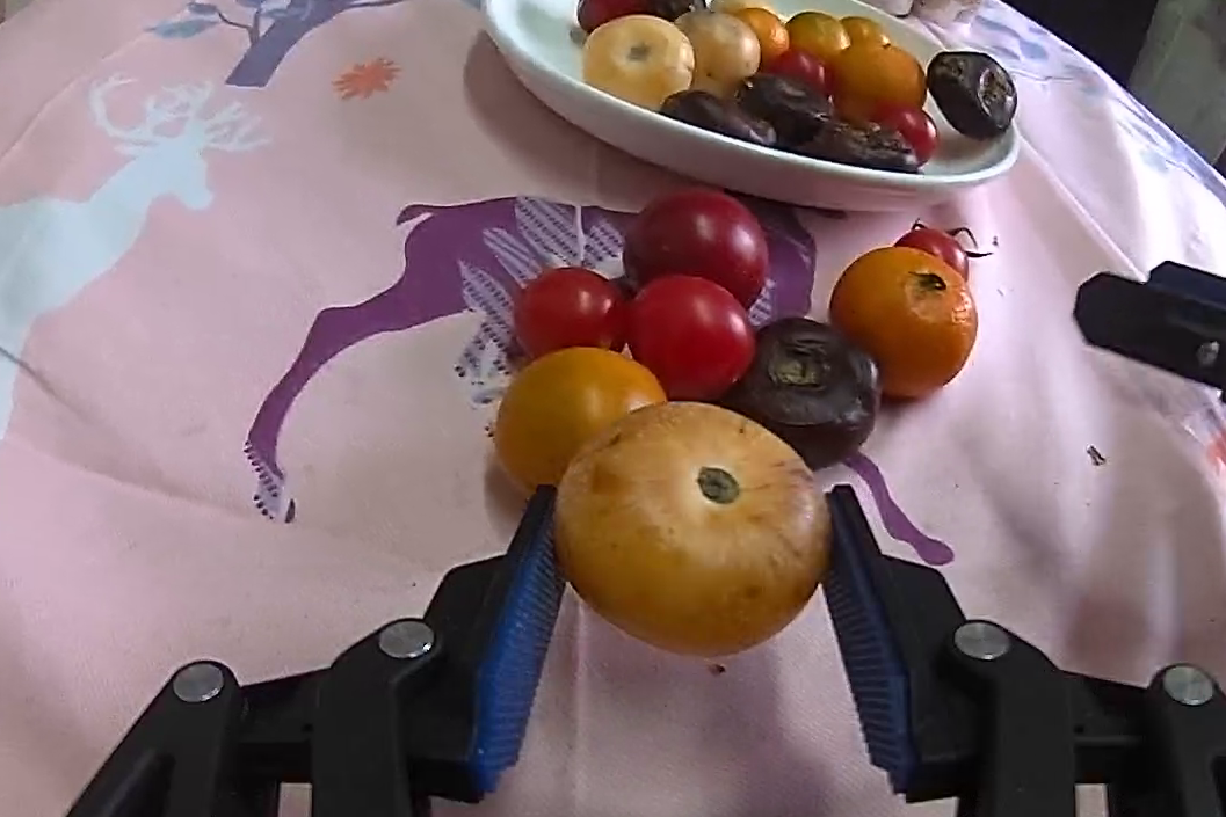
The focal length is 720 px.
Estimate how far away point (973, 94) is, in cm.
29.6
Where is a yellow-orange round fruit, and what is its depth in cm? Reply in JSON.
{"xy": [691, 540], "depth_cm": 9.9}
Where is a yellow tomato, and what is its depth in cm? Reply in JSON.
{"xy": [568, 405], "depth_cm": 14.2}
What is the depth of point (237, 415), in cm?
15.3
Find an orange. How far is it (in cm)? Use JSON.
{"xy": [906, 322], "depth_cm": 18.9}
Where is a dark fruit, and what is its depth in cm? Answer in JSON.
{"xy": [806, 385], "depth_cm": 17.8}
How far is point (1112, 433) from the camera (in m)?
0.215
